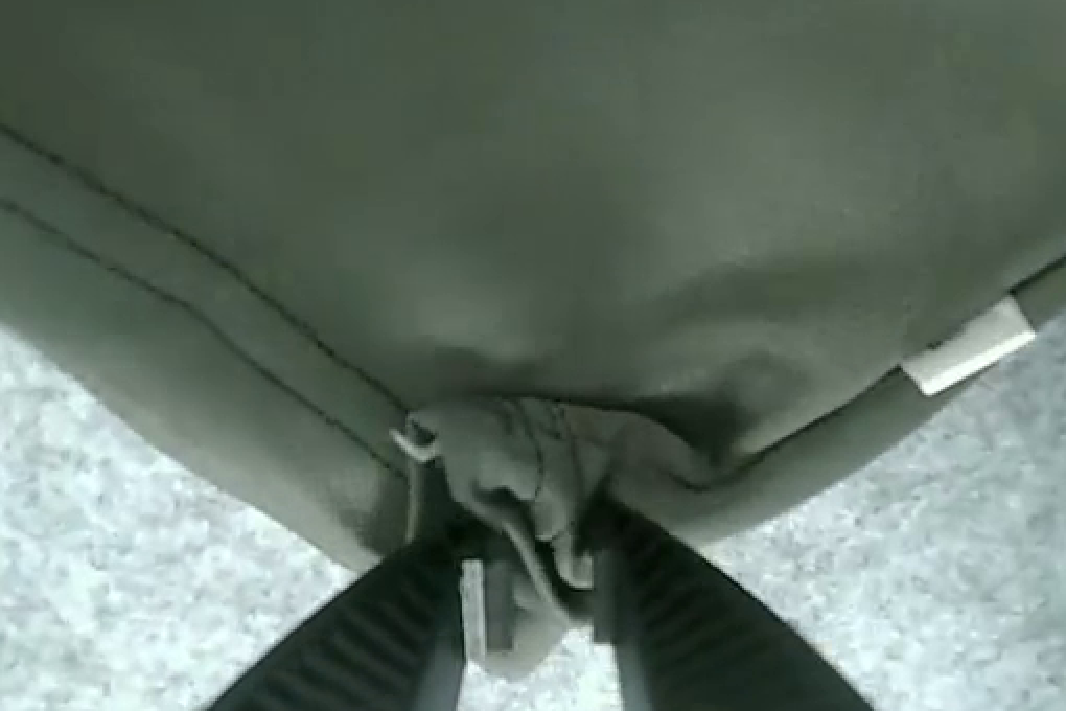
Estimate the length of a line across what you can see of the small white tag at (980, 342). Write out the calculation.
Physical span: about 1.8 cm
Opposite edges: (913, 384), (1024, 316)
Apparent span = sqrt((1024 - 913)^2 + (384 - 316)^2) = 130 px
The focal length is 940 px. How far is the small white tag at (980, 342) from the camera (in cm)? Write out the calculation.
Distance = focal length * physical span / apparent span = 940 * 1.8 / 130 = 13.0 cm
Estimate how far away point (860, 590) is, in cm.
16.4
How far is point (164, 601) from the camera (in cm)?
14.2
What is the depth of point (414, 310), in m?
0.12
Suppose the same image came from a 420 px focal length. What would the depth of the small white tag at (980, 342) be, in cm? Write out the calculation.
Distance = focal length * physical span / apparent span = 420 * 1.8 / 130 = 5.8 cm
